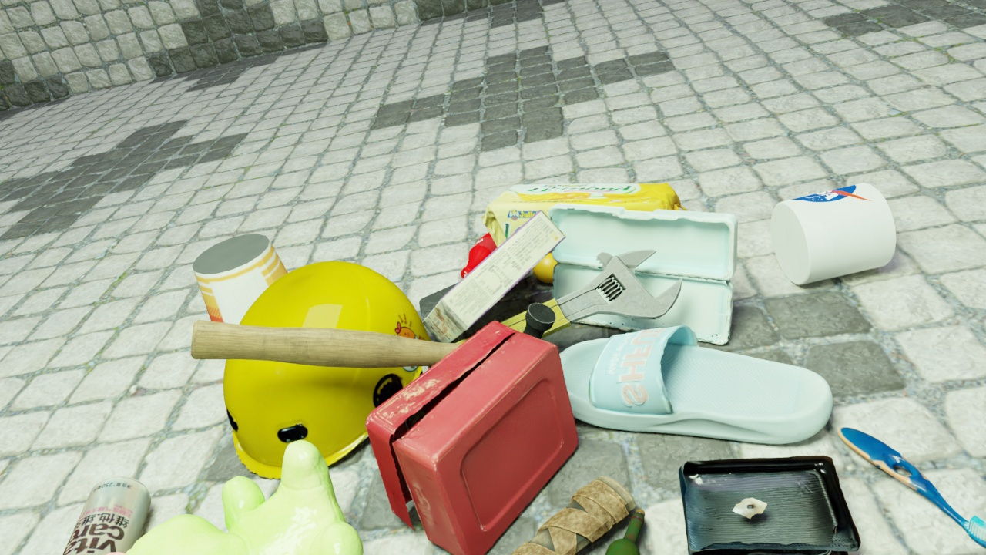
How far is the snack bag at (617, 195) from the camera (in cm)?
88.4
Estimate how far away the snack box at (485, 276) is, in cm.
75.7
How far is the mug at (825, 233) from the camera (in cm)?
77.0
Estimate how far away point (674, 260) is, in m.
0.72
